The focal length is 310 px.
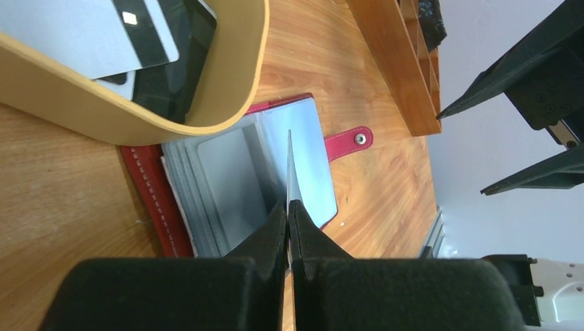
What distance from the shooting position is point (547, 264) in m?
0.40

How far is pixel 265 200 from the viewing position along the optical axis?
171 mm

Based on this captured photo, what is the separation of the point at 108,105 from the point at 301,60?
0.628ft

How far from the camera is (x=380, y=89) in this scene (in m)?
0.43

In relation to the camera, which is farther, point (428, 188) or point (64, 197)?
point (428, 188)

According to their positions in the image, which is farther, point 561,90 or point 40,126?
point 561,90

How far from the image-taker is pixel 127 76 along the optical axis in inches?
4.11

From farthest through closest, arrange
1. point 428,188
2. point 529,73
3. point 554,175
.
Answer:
point 428,188 > point 529,73 > point 554,175

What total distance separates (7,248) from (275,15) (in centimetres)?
20.1

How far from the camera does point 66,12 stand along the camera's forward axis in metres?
0.09

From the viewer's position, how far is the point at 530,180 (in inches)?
7.46

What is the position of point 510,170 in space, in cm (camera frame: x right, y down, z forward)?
(47.2, 1.2, 66.6)

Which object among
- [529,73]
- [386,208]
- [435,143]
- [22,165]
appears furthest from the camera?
[435,143]

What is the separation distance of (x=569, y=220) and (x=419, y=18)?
0.53m

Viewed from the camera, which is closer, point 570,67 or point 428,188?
point 570,67

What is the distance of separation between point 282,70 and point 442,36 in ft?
1.19

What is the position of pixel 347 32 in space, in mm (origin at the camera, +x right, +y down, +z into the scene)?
(61, -145, 341)

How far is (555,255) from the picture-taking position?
655mm

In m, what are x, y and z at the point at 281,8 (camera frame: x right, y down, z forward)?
(-0.008, -0.118, 0.233)

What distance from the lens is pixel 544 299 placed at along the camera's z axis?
14.48 inches

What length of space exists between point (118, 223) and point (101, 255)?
1.2 centimetres

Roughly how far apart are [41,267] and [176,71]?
0.266 ft

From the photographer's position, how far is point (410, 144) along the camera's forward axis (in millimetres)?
547
